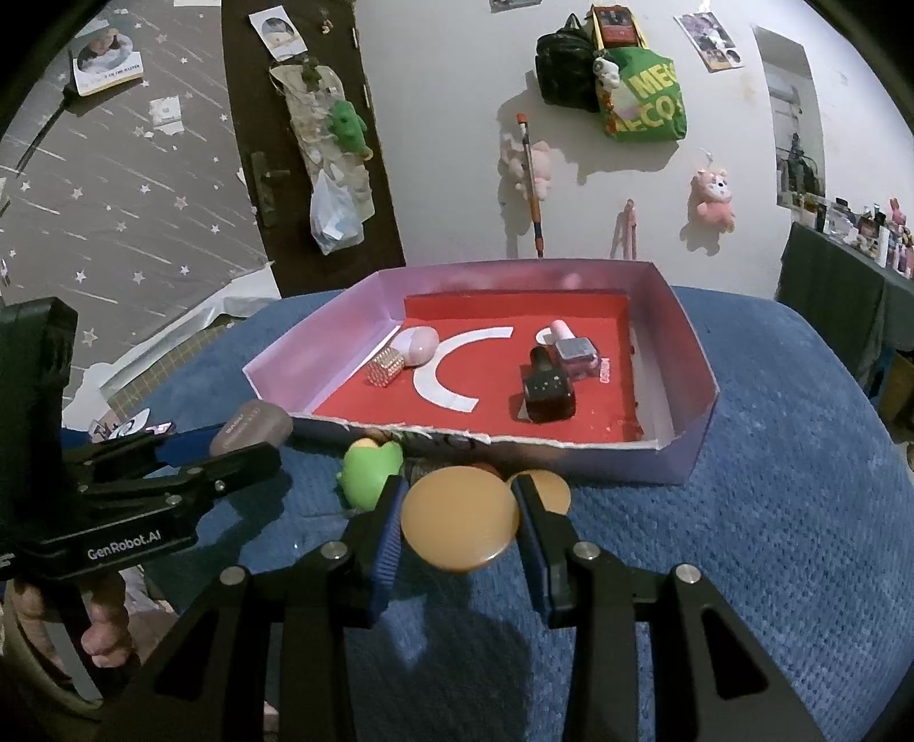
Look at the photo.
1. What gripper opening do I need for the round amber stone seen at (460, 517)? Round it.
4 cm.
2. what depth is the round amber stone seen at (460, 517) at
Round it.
10 cm.
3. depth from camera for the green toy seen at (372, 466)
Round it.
19 cm.
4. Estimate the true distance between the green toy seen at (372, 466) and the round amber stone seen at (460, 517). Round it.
10 cm.
